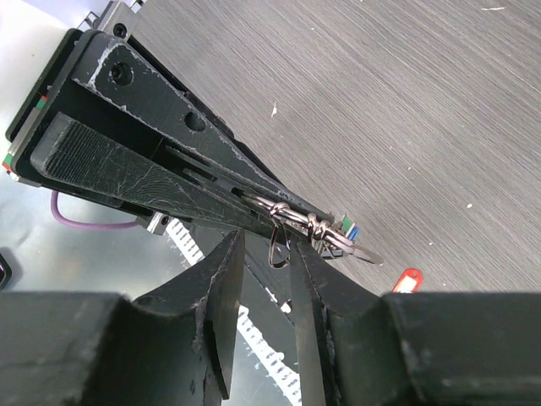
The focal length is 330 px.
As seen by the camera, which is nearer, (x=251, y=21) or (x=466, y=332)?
(x=466, y=332)

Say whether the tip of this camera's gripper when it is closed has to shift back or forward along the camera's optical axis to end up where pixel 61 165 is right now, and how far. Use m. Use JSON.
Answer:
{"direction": "back", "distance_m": 0.037}

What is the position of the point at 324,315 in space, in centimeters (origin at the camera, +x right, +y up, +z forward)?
(1.0, -2.1, 6.1)

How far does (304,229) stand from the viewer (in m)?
0.151

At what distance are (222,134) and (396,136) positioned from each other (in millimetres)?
329

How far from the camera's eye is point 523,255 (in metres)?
0.363

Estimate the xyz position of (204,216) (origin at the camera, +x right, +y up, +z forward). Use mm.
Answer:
(-29, -6, 142)

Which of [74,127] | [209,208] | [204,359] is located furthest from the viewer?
[209,208]

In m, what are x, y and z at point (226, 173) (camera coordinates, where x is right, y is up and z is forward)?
(-0.020, 0.013, 0.144)

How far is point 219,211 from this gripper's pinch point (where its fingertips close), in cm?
2.5

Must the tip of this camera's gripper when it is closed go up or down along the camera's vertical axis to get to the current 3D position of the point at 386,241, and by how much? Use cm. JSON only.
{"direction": "down", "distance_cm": 3.0}

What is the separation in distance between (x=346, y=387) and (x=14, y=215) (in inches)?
29.09

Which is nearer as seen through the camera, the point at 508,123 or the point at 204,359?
the point at 204,359

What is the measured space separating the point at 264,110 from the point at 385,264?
265 mm

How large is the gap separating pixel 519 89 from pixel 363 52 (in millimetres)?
188

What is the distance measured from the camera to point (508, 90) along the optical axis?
1.250ft

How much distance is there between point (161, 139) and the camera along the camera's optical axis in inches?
6.06

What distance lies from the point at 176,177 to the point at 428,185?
349 millimetres

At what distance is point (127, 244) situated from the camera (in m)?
0.523

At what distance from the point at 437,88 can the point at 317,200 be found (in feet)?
0.665

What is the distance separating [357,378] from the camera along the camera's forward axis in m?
0.048

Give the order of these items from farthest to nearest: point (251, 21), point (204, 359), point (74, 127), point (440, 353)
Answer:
point (251, 21) → point (74, 127) → point (204, 359) → point (440, 353)

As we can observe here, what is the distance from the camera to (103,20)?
0.418ft

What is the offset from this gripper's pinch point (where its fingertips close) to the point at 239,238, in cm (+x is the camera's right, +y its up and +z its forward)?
(-1.0, 0.3, -1.3)

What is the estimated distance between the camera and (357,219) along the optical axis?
421 millimetres

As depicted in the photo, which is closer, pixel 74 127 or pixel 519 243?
pixel 74 127

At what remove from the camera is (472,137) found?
389 mm
